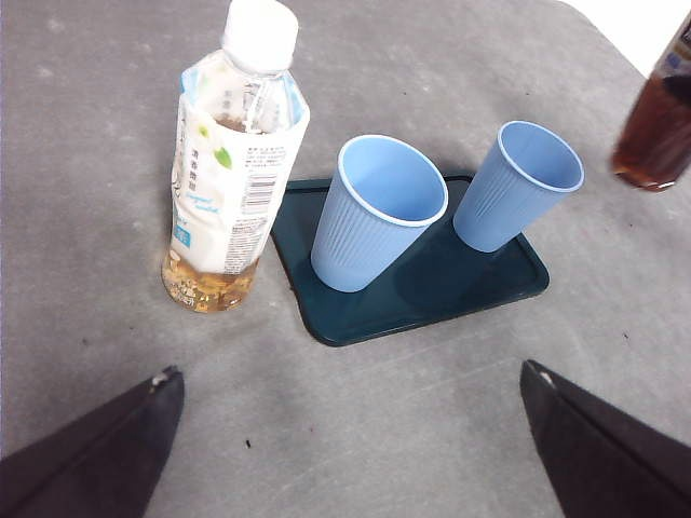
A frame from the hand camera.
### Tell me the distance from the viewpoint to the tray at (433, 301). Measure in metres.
0.434 metres.

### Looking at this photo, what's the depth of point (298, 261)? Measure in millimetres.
406 millimetres.

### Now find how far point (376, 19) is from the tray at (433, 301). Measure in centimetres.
46.3 centimetres.

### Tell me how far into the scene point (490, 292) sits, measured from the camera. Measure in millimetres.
464 millimetres.

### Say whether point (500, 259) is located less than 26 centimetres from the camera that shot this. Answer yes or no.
No.

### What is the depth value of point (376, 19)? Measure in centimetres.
69.9 centimetres.

